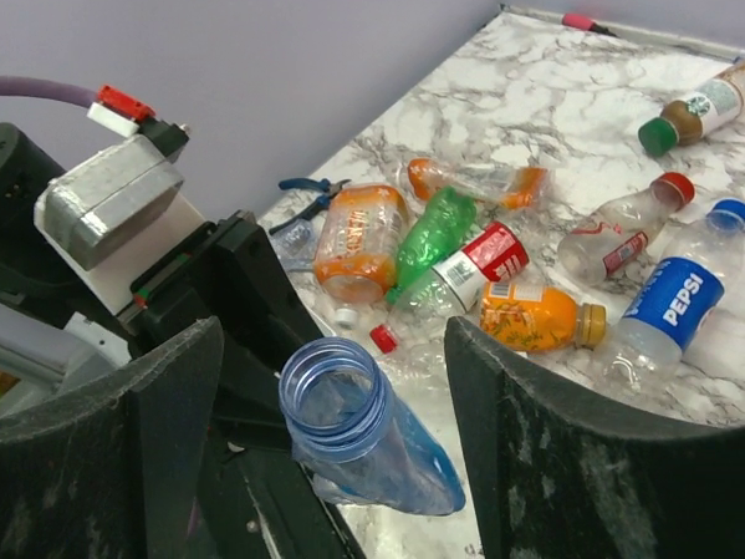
What forward advance puts the fingertips level with the orange bottle at <527, 316>? Tell me briefly.
Answer: Close to 18.0 centimetres.
What forward advance puts the fingertips level with the green bottle at <439, 232>? Tell me briefly.
Answer: Close to 32.1 centimetres.
How far do the fingertips need to slide left or right to match up with the green bottle at <439, 232>? Tell me briefly.
Answer: For the green bottle at <439, 232>: 11.3 centimetres to the right.
